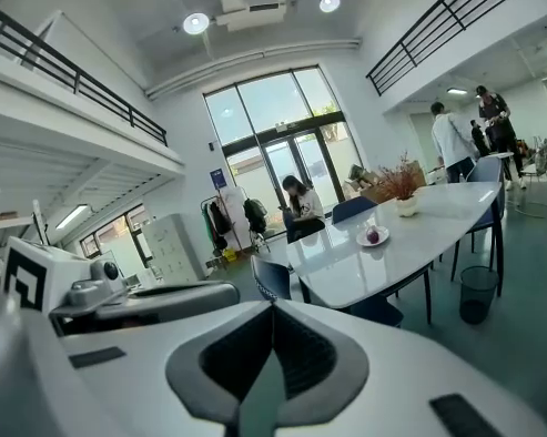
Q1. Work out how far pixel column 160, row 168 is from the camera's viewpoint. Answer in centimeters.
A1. 288.9 centimeters

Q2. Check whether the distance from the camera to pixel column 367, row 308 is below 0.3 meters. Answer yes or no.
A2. No

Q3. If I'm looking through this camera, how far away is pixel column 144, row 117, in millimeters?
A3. 2744 millimeters

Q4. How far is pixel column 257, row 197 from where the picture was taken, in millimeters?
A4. 4288 millimeters

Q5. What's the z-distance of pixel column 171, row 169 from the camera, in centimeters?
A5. 326.2 centimeters

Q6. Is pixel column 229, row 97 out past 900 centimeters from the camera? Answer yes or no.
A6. No

